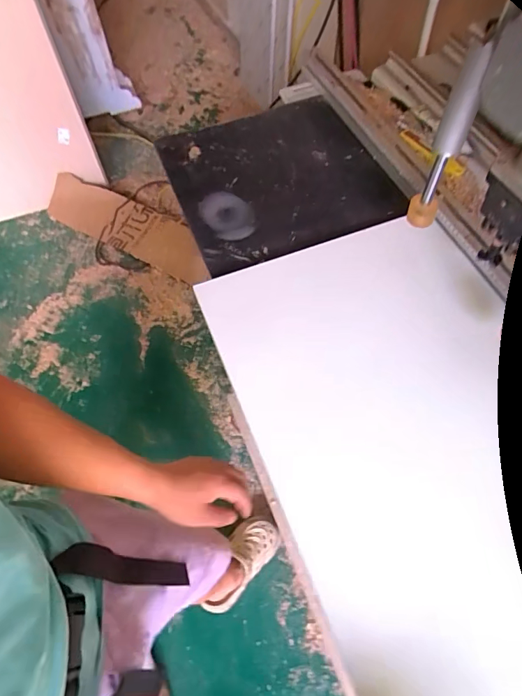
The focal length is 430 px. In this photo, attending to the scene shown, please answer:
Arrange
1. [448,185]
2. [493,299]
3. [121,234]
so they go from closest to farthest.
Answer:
1. [493,299]
2. [448,185]
3. [121,234]

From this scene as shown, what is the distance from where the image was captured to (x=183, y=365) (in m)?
1.54

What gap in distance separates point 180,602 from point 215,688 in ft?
2.16

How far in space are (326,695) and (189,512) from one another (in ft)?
3.00

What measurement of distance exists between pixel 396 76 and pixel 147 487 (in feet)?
3.09

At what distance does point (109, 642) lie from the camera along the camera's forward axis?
45.9 centimetres

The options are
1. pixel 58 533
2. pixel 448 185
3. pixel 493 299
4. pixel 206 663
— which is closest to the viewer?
pixel 58 533

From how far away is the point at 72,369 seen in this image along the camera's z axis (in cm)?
155.1

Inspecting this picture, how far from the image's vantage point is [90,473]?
446 millimetres

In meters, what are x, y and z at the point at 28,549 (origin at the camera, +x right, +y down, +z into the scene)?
(-0.175, 0.152, 0.325)

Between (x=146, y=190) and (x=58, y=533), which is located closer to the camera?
(x=58, y=533)

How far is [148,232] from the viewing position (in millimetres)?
1839

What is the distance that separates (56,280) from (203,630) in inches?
54.07

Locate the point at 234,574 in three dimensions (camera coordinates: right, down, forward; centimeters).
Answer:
(-6.9, 58.5, 111.8)

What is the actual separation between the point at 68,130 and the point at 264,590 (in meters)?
1.79

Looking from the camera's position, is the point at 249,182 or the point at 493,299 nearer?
the point at 493,299

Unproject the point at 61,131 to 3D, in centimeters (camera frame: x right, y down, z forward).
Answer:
(-78.7, -85.2, 170.2)

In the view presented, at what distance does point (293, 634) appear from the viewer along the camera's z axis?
1.15 meters

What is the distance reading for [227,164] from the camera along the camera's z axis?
0.84 meters

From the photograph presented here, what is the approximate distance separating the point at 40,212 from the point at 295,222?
1.57m

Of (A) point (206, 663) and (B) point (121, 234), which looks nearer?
(A) point (206, 663)

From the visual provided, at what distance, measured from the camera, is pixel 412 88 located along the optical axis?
917 mm

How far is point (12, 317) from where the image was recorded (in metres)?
1.67
